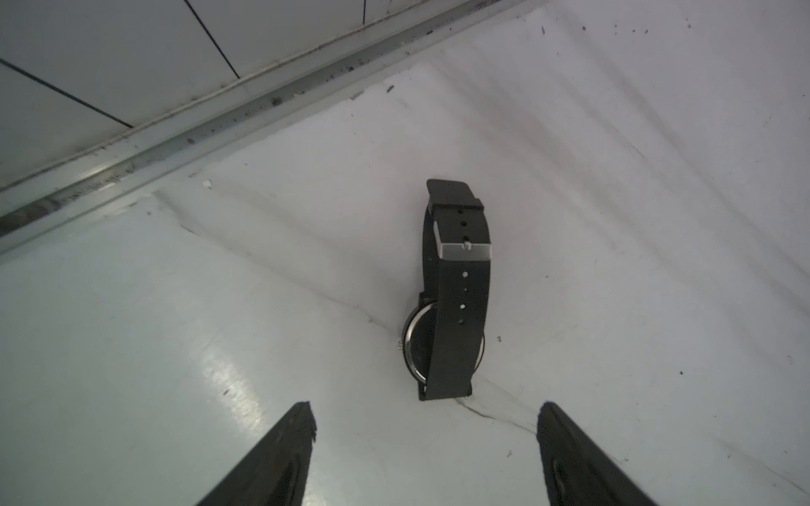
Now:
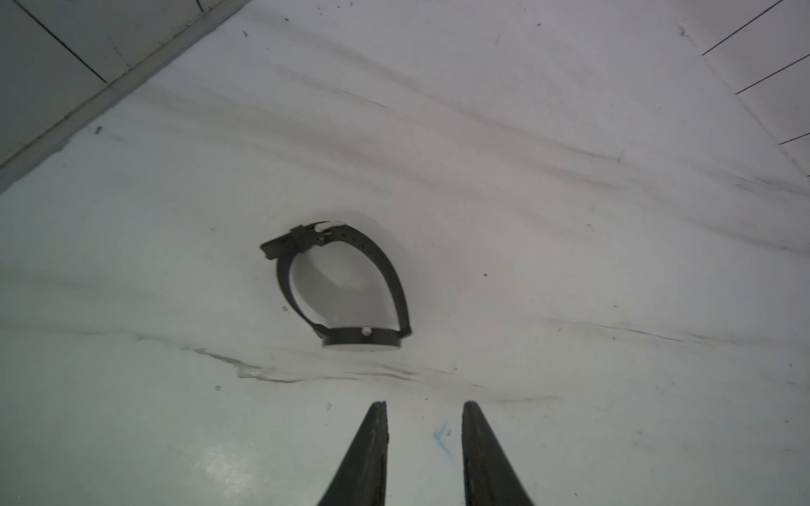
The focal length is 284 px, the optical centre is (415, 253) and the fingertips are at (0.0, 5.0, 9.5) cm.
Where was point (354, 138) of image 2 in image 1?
[608, 182]
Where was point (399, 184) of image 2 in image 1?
[634, 246]
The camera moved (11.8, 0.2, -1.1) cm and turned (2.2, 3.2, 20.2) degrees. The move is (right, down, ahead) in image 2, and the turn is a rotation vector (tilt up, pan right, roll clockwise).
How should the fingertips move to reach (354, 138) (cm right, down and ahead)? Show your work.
Same point in image 1: (608, 182)
Lens distortion: small
With the camera's turn undone = (608, 182) rotated by (-2.2, -3.2, -20.2) degrees = (551, 139)
Parallax in x = 551 - 354 = 197 px
Pixels from centre = 551 - 415 = 136 px
Depth = (focal length · move right - pixels from centre · move ahead) / parallax = (284 · 11.8 - 136 · (-1.1)) / 197 = (3351.2 - (-149.6)) / 197 = 3500.8 / 197 = 17.8 cm
Right of the camera ≈ -3.8 cm
Down from the camera ≈ -6.8 cm
From the fingertips = (right, down, depth) - fingertips = (-3.8, -6.8, 17.8) - (0.0, 5.0, 9.5) = (-3.8, -11.8, 8.3) cm
Would closing now pinch that exact spot? no
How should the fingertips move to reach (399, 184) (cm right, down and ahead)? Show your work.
Same point in image 1: (634, 246)
Lens distortion: small
With the camera's turn undone = (634, 246) rotated by (-2.2, -3.2, -20.2) degrees = (596, 188)
Parallax in x = 596 - 399 = 197 px
Pixels from centre = 596 - 415 = 181 px
Depth = (focal length · move right - pixels from centre · move ahead) / parallax = (284 · 11.8 - 181 · (-1.1)) / 197 = (3351.2 - (-199.1)) / 197 = 3550.3 / 197 = 18.0 cm
Right of the camera ≈ -1.0 cm
Down from the camera ≈ -4.1 cm
From the fingertips = (right, down, depth) - fingertips = (-1.0, -4.1, 18.0) - (0.0, 5.0, 9.5) = (-1.0, -9.1, 8.5) cm
Would closing now pinch that exact spot? no
